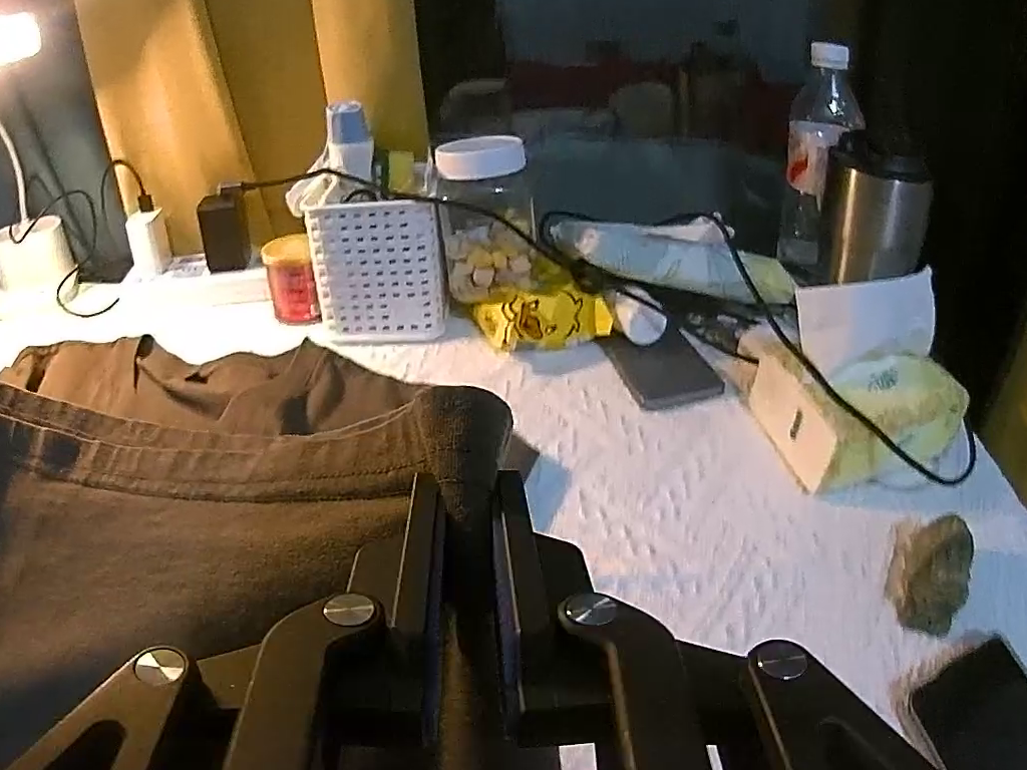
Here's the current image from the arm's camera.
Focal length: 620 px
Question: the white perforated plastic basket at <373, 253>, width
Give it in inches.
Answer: 3.8 in

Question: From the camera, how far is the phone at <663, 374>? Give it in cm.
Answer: 40.7 cm

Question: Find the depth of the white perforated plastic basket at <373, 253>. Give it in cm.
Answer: 44.0 cm

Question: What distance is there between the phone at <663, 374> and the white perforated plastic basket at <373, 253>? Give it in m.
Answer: 0.221 m

